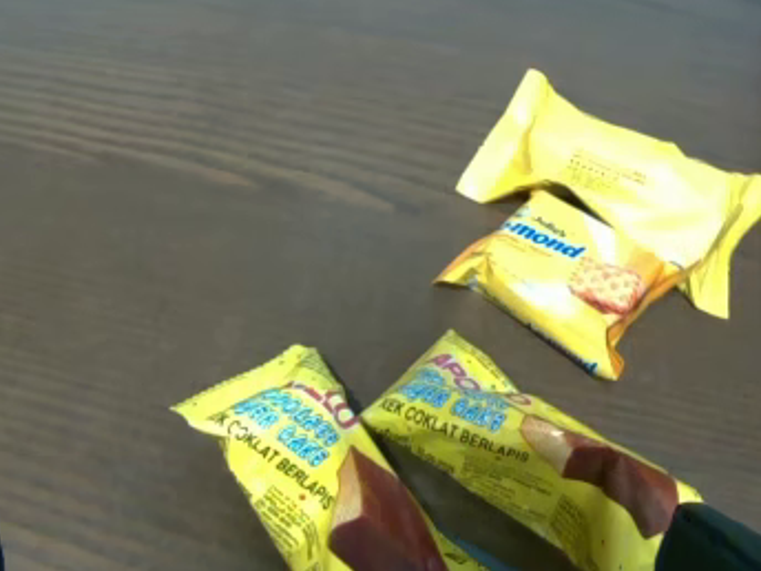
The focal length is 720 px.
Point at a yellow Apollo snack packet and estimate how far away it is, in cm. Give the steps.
Pixel: (684, 204)
Edge pixels: (490, 133), (737, 242)
Size in the image = √((737 - 490)² + (242 - 133)²) = 270 px
Actual size ≈ 10.9 cm
Depth = focal length × actual size / size in the image = 720 × 10.9 / 270 = 29.1 cm
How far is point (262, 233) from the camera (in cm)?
30.4
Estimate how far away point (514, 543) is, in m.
0.220
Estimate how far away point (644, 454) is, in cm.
24.1
